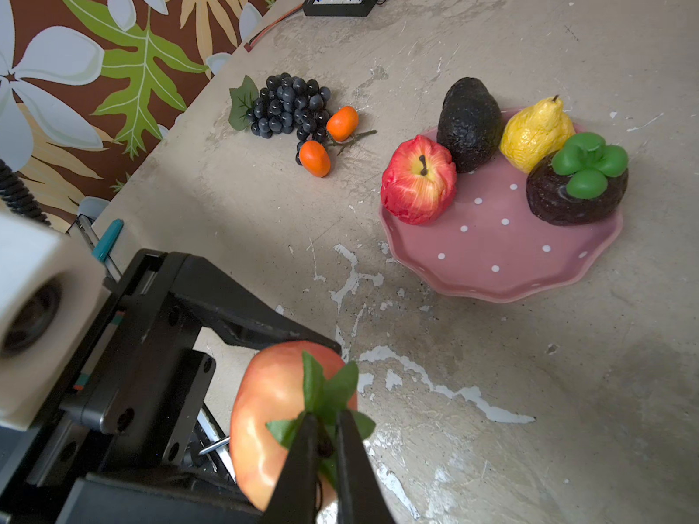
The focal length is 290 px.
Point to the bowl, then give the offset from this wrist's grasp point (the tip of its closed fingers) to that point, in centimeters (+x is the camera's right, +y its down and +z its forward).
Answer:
[490, 259], offset (13.6, -5.2, 18.7)

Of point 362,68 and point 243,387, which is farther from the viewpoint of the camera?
point 362,68

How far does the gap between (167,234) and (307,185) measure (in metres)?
0.24

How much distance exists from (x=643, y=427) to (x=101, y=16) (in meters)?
0.80

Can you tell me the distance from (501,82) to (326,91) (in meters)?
0.21

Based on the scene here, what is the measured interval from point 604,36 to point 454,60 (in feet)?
0.49

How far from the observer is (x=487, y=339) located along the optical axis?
26.7 centimetres

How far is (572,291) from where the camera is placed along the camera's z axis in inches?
10.34

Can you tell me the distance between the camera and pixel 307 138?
0.40m

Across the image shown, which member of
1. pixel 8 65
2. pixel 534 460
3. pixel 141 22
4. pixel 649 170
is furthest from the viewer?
pixel 141 22

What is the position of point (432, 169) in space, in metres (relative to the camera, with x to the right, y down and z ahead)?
(0.069, -0.073, 0.257)

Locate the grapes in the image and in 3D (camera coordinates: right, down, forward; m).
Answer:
(288, 106), at (-0.086, -0.201, 0.399)

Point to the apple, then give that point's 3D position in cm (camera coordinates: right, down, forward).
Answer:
[419, 181], at (5.7, -6.3, 25.5)

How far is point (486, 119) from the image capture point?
27.4 cm

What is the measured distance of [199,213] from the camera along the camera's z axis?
436mm

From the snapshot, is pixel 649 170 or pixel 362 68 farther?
pixel 362 68

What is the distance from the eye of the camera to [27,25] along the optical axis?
0.38 meters

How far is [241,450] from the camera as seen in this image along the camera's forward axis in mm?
99

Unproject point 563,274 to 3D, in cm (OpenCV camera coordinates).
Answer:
(17.1, 0.9, 25.6)

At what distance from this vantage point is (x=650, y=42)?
325 mm
